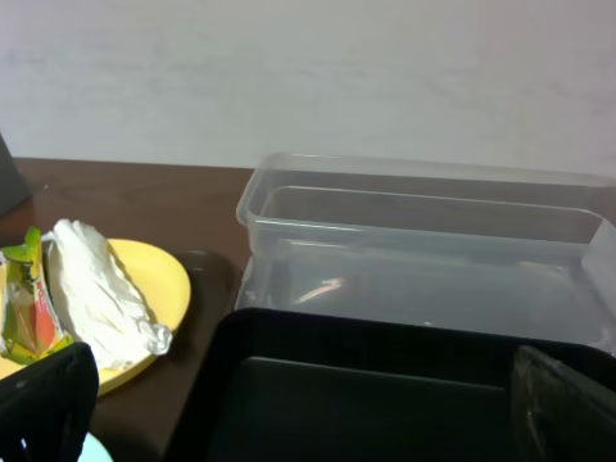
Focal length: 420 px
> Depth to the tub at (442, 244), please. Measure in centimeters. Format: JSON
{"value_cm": 28.1}
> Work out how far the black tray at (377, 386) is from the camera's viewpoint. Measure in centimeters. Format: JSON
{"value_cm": 29.4}
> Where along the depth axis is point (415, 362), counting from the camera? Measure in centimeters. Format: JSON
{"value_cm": 29.9}
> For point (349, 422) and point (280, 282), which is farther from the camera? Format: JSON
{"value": "point (280, 282)"}
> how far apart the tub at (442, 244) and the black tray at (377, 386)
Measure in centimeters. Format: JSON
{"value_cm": 10.9}
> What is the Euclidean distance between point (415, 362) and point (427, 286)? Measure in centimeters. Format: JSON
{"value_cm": 5.6}
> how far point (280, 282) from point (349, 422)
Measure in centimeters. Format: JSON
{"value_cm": 11.2}
